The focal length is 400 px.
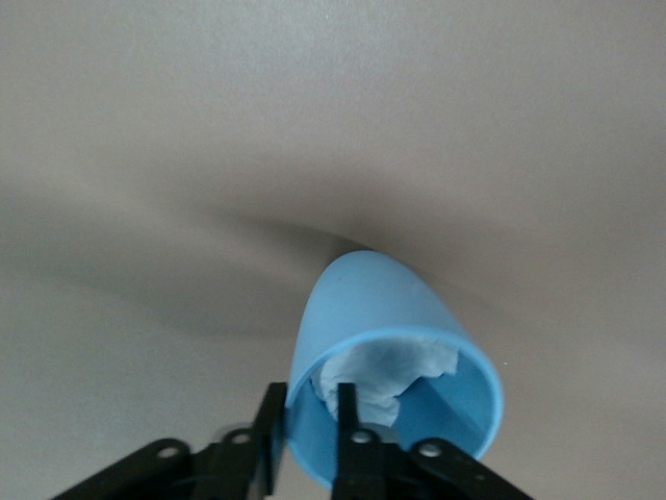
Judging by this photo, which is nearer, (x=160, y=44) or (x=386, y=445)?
(x=386, y=445)

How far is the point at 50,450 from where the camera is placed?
273 mm

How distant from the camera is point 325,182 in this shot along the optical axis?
21.2cm

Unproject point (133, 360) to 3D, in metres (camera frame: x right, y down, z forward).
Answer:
(-0.126, 0.066, 0.248)

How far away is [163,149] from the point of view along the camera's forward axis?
0.201 meters

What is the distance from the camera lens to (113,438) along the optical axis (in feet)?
0.890

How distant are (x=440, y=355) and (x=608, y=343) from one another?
0.143 meters

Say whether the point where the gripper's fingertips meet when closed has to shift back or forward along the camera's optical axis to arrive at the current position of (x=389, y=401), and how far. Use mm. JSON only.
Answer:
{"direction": "forward", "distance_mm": 38}

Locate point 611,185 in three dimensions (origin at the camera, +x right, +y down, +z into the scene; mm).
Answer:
(150, -37, 218)

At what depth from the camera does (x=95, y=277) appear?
0.226 meters

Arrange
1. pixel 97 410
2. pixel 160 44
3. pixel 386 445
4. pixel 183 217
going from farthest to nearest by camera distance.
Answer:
pixel 97 410 → pixel 183 217 → pixel 160 44 → pixel 386 445

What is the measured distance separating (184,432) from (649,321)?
1.025ft

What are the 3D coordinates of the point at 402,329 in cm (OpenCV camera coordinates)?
(2.2, 2.5, 13.4)

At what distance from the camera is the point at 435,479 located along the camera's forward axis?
9.9cm

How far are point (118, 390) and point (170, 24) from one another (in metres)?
0.215

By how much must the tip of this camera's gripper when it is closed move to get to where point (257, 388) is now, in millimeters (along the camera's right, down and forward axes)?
(-41, 24, 96)

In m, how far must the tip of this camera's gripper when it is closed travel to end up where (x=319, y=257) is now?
0.087

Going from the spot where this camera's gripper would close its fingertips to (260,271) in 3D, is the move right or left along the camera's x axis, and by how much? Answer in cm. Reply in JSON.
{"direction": "left", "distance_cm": 3.3}

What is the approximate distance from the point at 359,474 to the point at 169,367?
0.193 meters

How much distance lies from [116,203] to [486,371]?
195 millimetres

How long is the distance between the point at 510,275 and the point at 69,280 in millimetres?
254

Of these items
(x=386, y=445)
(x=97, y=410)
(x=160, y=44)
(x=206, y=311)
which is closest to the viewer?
(x=386, y=445)

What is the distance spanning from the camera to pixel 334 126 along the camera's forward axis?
0.201 m

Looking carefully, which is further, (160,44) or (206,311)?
(206,311)

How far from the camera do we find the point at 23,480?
0.925 ft

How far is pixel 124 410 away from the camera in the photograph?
26.3 cm

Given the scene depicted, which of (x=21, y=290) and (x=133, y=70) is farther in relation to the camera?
(x=21, y=290)
